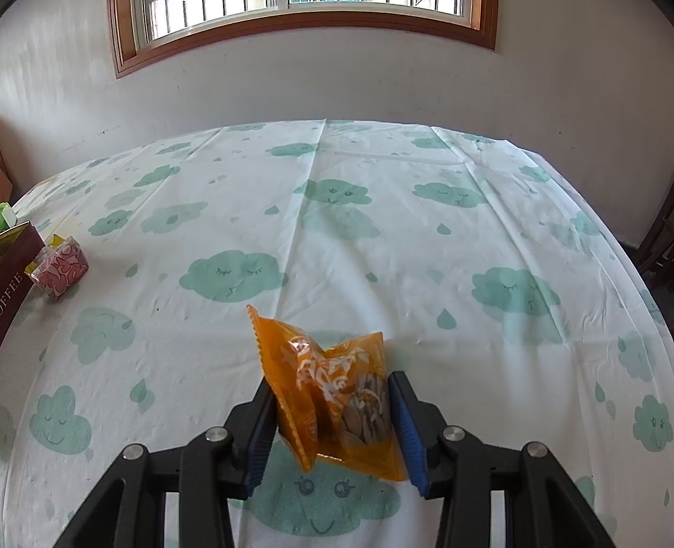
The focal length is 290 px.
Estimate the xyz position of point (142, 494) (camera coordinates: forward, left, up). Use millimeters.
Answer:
(42, 47, -51)

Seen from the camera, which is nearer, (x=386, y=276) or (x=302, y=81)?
(x=386, y=276)

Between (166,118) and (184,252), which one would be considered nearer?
(184,252)

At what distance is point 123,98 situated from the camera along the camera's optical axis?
0.883 meters

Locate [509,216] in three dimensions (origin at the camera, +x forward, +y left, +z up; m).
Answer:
(0.234, -0.161, 0.058)

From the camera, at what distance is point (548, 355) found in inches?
5.18

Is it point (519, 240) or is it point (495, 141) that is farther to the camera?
point (495, 141)

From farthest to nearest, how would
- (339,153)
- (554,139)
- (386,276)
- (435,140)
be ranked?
(554,139)
(435,140)
(339,153)
(386,276)

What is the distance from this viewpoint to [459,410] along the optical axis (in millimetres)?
114

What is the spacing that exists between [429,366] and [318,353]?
0.062 m

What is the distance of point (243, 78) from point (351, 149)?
910 mm

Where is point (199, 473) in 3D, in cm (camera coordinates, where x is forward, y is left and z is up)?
(5.3, 3.4, -4.8)

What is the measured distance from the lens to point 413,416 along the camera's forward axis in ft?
0.266

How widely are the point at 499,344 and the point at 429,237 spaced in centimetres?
9.4

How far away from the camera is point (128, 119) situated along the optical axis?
963mm

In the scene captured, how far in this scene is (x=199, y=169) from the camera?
30.4 centimetres

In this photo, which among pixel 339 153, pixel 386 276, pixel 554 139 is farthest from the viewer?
pixel 554 139

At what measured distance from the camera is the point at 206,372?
0.128 metres

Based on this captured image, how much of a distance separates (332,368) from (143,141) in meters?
1.482

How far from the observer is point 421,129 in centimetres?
40.8

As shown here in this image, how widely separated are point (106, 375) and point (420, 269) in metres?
0.204

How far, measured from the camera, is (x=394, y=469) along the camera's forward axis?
3.41 inches

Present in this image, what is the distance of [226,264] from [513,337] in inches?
7.27
